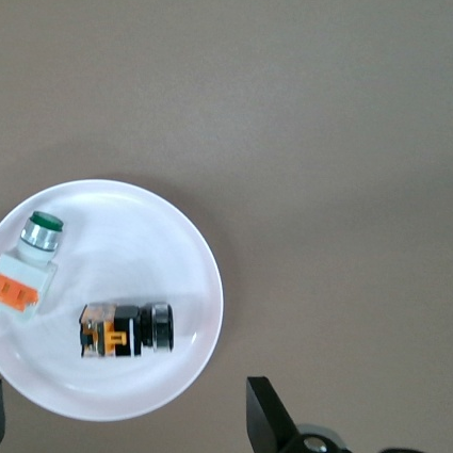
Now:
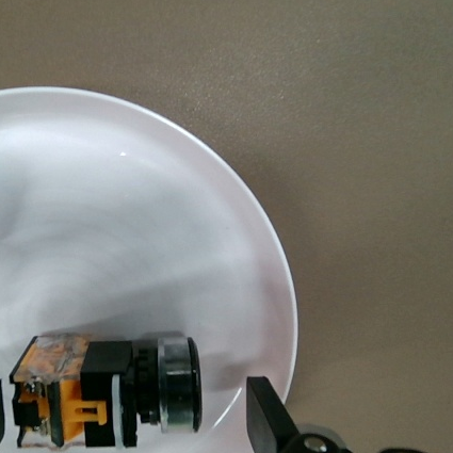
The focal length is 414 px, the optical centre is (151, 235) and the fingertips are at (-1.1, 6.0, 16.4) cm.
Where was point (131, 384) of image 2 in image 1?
[138, 324]
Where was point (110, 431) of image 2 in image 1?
[128, 348]
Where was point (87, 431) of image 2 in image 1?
[116, 348]
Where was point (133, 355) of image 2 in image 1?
[139, 311]
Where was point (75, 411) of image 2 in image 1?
[110, 338]
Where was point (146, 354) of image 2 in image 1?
[146, 312]
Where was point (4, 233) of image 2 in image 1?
[71, 249]
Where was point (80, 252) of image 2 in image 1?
[111, 259]
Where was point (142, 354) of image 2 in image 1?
[143, 312]
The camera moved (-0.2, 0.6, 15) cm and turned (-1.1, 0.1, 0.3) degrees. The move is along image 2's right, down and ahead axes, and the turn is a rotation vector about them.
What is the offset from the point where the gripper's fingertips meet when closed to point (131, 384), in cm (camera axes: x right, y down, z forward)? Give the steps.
In image 1: (138, 324)
Lens distortion: small
Corrected for the turn = (138, 324) rotated by (1.1, -0.1, -0.3) degrees = (138, 316)
Disparity in y = 316 − 384 = -68 px
Pixels from centre = 316 − 235 = 81 px
Depth = (focal length × move down − pixels from centre × move ahead) / disparity = (414 × 0.6 − 81 × 15) / (-68) = (248.4 − 1215) / (-68) = -966.6 / (-68) = 14.2 cm
Right of the camera = (x − centre x) × depth / focal length = (131 − 151) × 14.2 / 414 = -0.7 cm
Down from the camera = (y − centre y) × depth / focal length = (384 − 235) × 14.2 / 414 = 5.1 cm
Offset = (right, down, depth) − fingertips = (-0.7, 5.1, 14.2) − (-1.1, 6.0, 16.4) = (0.4, -0.9, -2.2) cm
Between the fingers? maybe
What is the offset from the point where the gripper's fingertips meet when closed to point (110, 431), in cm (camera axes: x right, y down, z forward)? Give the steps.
In image 1: (128, 348)
Lens distortion: small
Corrected for the turn = (128, 348) rotated by (1.1, -0.1, -0.3) degrees = (128, 340)
Disparity in y = 340 − 431 = -91 px
Pixels from centre = 340 − 235 = 105 px
Depth = (focal length × move down − pixels from centre × move ahead) / disparity = (414 × 0.6 − 105 × 15) / (-91) = (248.4 − 1575) / (-91) = -1326.6 / (-91) = 14.6 cm
Right of the camera = (x − centre x) × depth / focal length = (110 − 151) × 14.6 / 414 = -1.4 cm
Down from the camera = (y − centre y) × depth / focal length = (431 − 235) × 14.6 / 414 = 6.9 cm
Offset = (right, down, depth) − fingertips = (-1.4, 6.9, 14.6) − (-1.1, 6.0, 16.4) = (-0.3, 0.9, -1.8) cm
Between the fingers? yes
